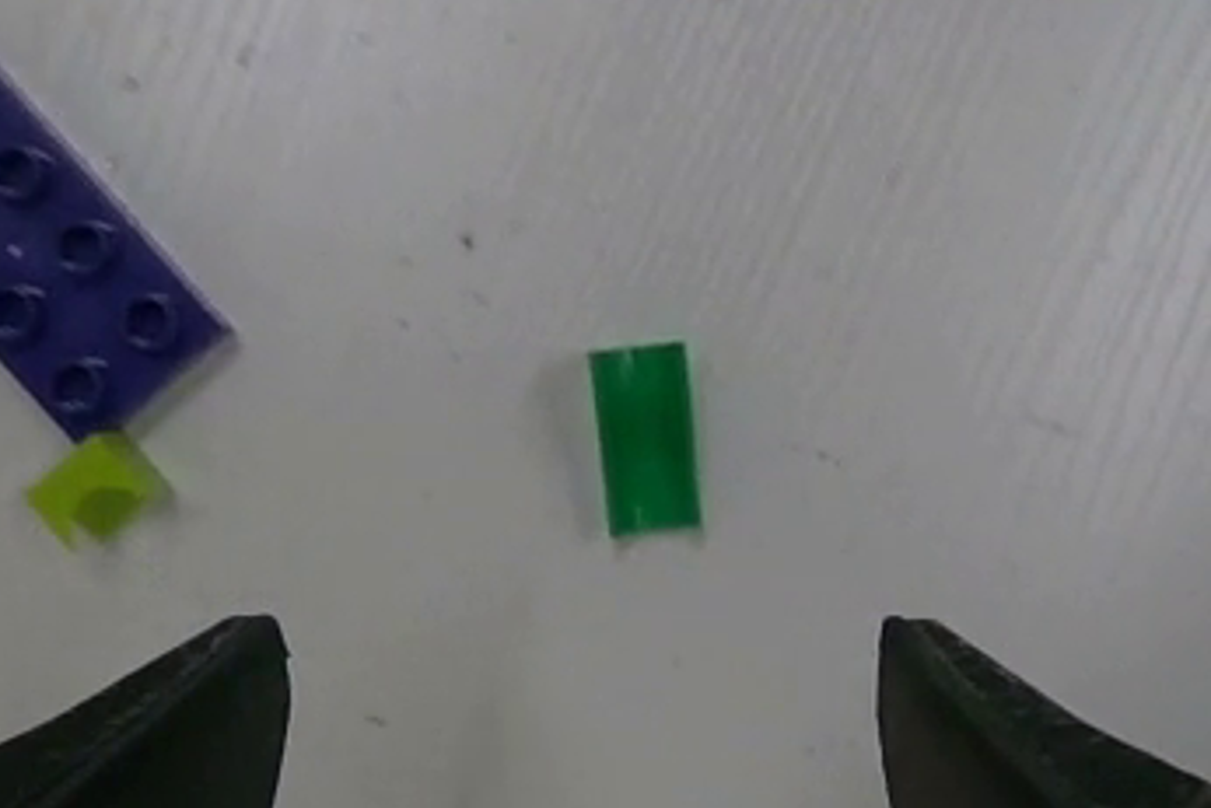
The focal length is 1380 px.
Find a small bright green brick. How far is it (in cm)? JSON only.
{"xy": [642, 438], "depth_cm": 22.8}
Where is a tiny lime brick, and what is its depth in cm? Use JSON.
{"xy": [99, 487], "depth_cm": 22.2}
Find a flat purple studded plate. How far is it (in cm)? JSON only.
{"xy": [29, 239], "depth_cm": 22.3}
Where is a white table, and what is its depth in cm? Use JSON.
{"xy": [1177, 61], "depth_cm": 23.6}
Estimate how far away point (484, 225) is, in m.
0.234
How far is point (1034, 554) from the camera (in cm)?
24.2
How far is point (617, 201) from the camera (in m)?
0.235
